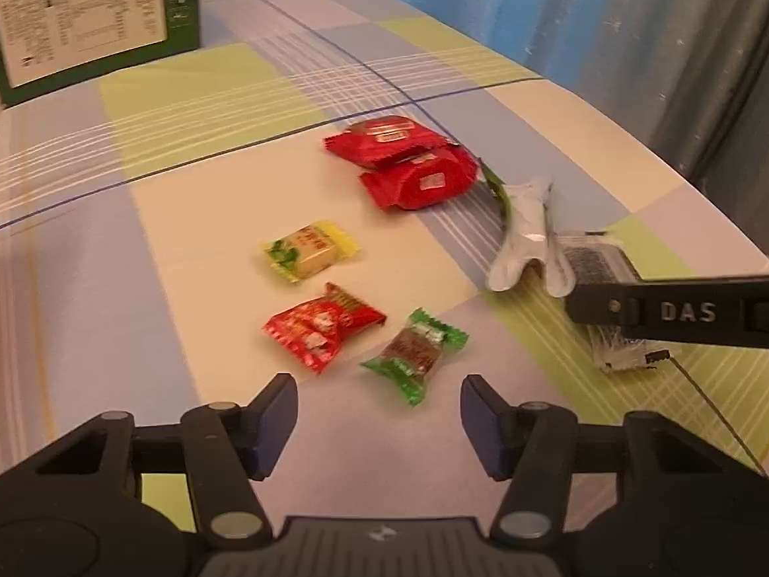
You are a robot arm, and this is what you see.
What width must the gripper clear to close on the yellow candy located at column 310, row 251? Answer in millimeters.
25 mm
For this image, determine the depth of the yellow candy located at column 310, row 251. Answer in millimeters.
243 mm
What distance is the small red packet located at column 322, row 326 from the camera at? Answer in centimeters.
20.6 cm
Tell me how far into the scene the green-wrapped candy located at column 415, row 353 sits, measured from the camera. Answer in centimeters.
20.6 cm
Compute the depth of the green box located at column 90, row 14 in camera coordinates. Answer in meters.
0.330 m
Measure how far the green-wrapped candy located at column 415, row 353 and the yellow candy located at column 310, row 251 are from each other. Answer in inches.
3.0 in
